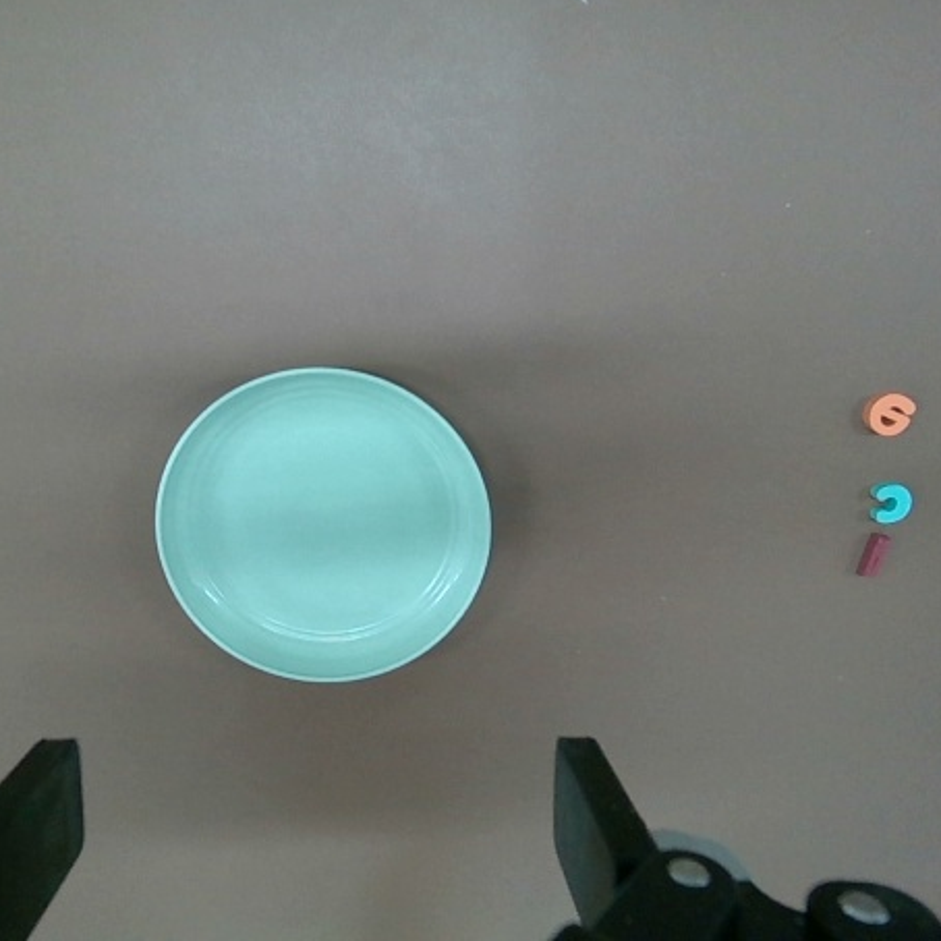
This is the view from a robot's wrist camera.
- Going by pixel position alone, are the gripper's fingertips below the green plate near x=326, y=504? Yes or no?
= yes
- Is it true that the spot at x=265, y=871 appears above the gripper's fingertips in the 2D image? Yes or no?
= no
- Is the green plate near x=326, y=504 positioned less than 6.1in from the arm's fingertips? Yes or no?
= no
